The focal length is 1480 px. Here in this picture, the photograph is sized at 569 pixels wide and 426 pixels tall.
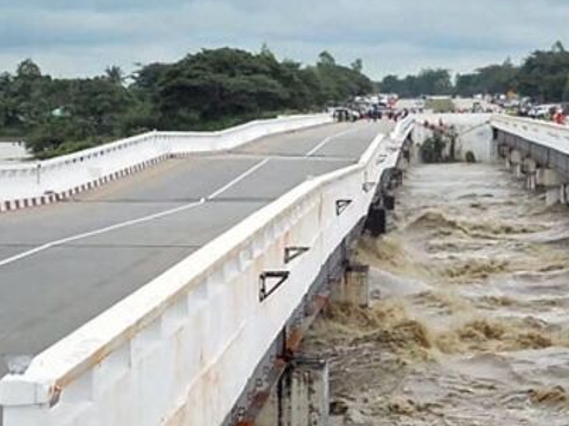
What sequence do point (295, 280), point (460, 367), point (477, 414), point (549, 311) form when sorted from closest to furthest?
point (295, 280), point (477, 414), point (460, 367), point (549, 311)

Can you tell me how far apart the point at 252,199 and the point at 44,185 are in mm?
5735

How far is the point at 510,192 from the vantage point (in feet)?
222

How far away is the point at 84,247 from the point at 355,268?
6.04m

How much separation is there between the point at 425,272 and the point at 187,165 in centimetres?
1711

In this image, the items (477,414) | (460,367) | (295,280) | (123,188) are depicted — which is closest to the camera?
(295,280)

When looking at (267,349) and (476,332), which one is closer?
(267,349)

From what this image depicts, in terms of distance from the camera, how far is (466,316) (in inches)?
1095

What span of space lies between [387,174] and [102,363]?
3980cm

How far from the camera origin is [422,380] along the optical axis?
21480 millimetres

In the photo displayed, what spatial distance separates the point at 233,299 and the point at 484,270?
25.9m

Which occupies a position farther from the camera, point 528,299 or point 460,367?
point 528,299

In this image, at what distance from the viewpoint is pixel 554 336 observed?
84.3ft

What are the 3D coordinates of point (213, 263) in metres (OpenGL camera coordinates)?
(-0.45, -0.32, -9.48)

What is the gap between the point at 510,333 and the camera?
84.1 feet

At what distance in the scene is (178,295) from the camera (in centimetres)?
833

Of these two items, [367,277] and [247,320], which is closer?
[247,320]

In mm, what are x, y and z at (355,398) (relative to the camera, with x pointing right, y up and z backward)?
(960, -2529, -20091)

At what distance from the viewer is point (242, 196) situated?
35805mm

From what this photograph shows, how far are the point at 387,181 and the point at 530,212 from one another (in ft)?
33.1

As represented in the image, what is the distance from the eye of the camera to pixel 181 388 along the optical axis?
841cm

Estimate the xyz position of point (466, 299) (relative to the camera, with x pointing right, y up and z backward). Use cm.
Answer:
(377, -180, -3052)

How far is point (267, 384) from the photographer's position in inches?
503
